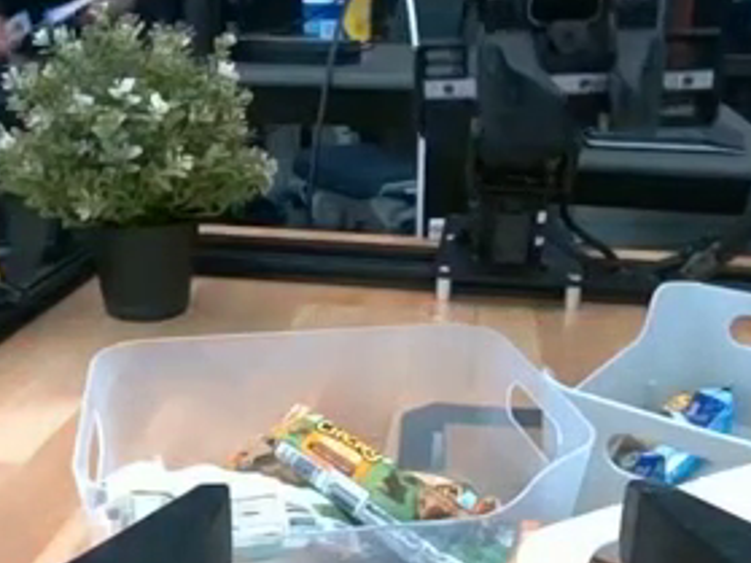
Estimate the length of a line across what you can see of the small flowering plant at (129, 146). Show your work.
Real size ≈ 14.2 cm
Opposite edges: (129, 20), (129, 224)
Size in pixels = 224 − 20 = 204 px
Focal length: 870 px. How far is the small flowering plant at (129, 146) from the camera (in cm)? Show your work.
Depth = focal length × real size / size in pixels = 870 × 14.2 / 204 = 60.6 cm
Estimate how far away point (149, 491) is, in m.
0.326
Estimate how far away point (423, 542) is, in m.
0.322
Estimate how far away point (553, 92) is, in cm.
54.0
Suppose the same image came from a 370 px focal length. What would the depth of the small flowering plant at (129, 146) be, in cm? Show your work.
Depth = focal length × real size / size in pixels = 370 × 14.2 / 204 = 25.8 cm
